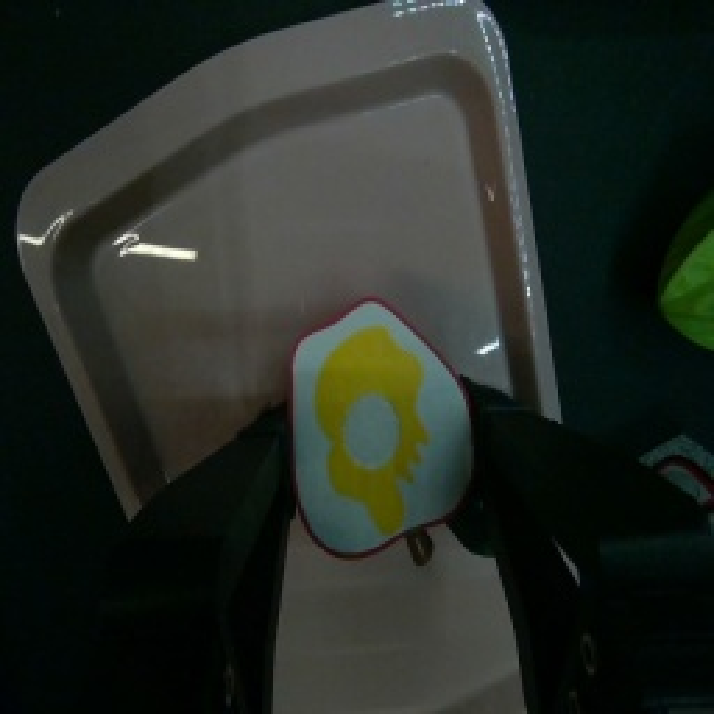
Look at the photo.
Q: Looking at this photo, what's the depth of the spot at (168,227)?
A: Around 0.131 meters.
